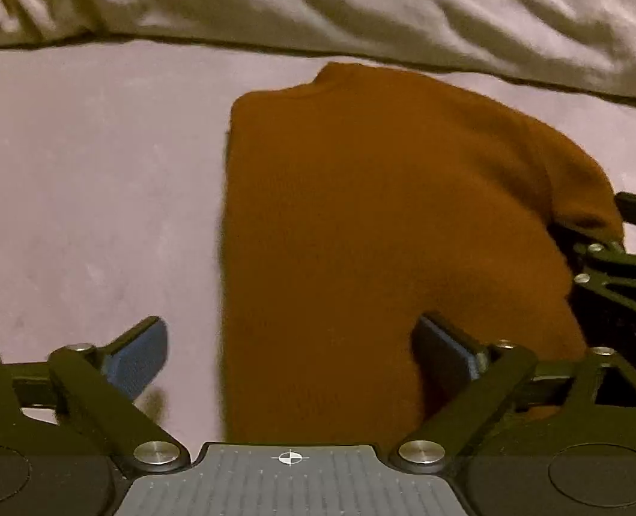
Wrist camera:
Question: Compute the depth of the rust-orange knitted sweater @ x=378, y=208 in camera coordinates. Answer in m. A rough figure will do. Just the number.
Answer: 0.18

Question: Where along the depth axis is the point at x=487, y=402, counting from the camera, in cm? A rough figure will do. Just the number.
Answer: 8

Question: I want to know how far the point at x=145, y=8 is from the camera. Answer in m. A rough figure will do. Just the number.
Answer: 0.35

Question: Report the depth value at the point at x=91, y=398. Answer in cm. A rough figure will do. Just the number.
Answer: 7

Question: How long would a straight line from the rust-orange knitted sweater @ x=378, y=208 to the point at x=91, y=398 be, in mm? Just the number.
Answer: 136

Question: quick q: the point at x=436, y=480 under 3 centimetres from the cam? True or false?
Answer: false

